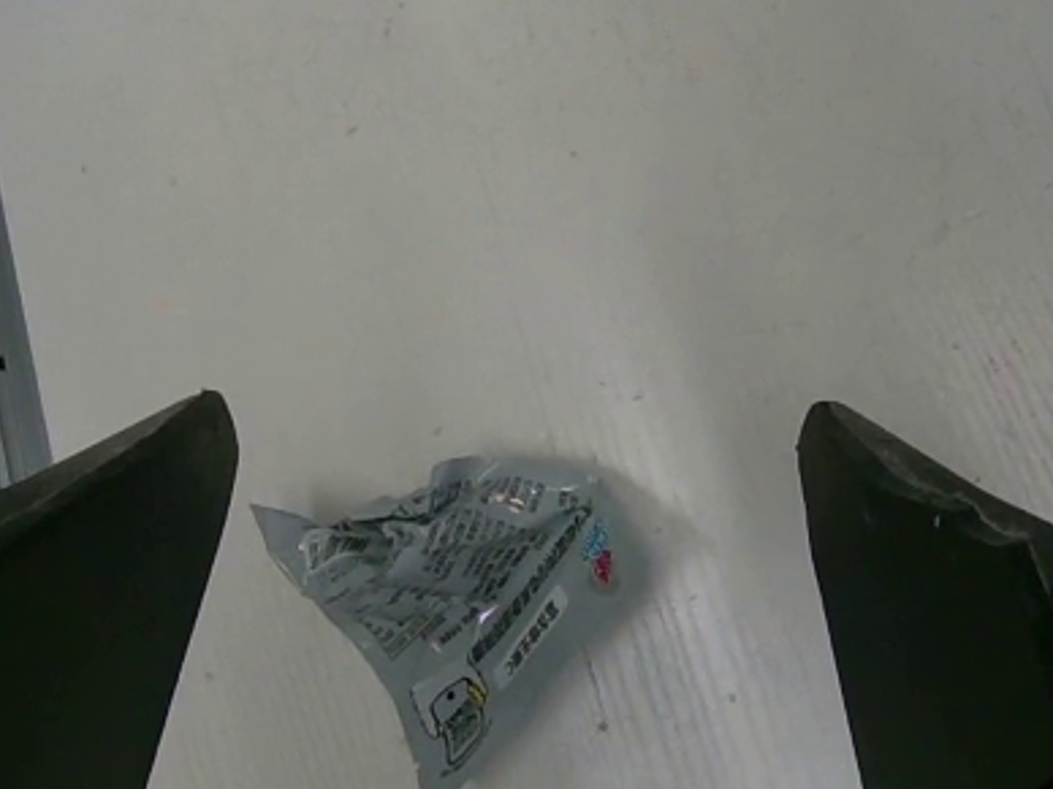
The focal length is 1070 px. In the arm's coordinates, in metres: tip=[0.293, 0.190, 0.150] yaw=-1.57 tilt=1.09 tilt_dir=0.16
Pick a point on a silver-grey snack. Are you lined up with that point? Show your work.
Silver-grey snack: at (465, 584)
Going straight down, the gripper lands at: (692, 462)
Offset right in the image ≈ -0.057 m
Offset up in the image ≈ -0.031 m
Image right, in the arm's axes = (cos(yaw), sin(yaw)) = (cos(-1.57), sin(-1.57)) = (0.001, -1.000)
Image up, in the arm's axes = (-sin(yaw), cos(yaw)) = (1.000, 0.001)
Move = offset right * image right + offset up * image up = -0.057 * (0.001, -1.000) + (-0.031) * (1.000, 0.001) = (-0.031, 0.057) m
Target = tip + move = (0.293, 0.190) + (-0.031, 0.057) = (0.262, 0.247) m
Length of the move = sqrt((-0.031)^2 + 0.057^2) = 0.065 m
Lined up (within 0.02 m)? 0.065 >= 0.02, so no
